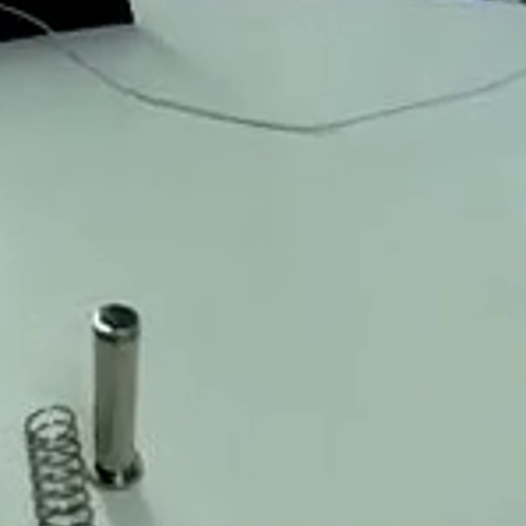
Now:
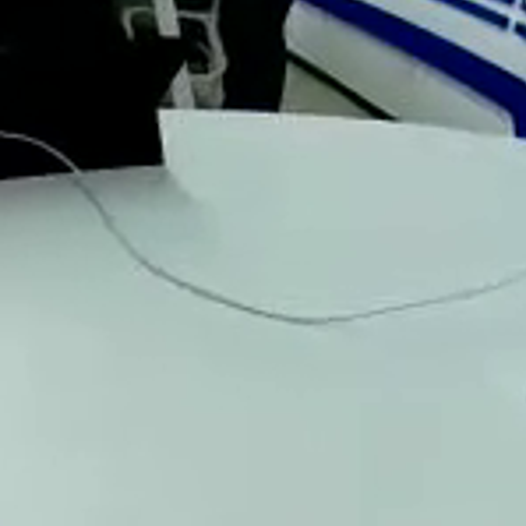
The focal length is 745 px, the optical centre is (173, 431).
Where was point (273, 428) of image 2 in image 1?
[296, 213]
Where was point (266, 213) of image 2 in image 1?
[244, 51]
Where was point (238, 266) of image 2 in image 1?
[226, 91]
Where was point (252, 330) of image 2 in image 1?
[253, 137]
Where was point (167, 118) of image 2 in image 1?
out of view
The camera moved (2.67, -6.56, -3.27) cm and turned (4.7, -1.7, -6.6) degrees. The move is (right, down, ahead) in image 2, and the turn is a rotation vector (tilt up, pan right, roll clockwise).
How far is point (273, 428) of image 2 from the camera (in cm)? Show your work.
In image 1: (296, 213)
Lens distortion: too large to triangulate
Depth ≈ 37.3 cm
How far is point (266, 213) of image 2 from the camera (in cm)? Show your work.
In image 1: (244, 51)
Lens distortion: too large to triangulate
Depth ≈ 56.2 cm
